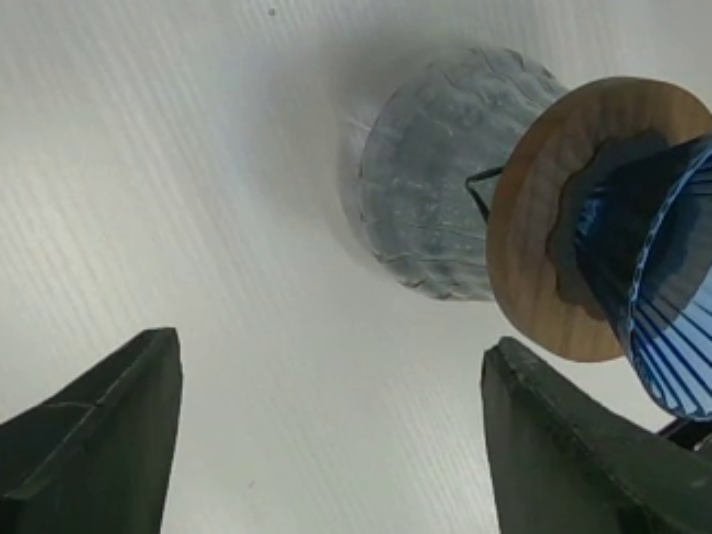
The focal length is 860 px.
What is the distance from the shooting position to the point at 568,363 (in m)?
0.46

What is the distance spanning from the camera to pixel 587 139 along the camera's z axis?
275mm

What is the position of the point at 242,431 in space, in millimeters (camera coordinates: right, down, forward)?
(-50, 72, 378)

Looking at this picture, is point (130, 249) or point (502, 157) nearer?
point (502, 157)

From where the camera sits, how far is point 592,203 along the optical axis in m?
0.26

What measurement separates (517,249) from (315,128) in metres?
0.11

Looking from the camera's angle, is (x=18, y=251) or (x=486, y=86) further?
(x=486, y=86)

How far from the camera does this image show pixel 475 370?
0.43 metres

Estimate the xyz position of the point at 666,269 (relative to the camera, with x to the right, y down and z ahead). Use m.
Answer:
(0.110, 0.001, 0.308)

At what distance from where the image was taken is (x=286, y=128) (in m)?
0.34

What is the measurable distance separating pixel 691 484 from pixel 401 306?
0.31m

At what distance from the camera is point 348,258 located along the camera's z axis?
375 millimetres

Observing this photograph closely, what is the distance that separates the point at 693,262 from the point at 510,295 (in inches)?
2.91

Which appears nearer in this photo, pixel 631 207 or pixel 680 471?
pixel 680 471

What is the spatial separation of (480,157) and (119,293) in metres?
0.15

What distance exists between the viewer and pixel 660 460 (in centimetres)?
9.2

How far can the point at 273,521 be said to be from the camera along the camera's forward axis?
402mm
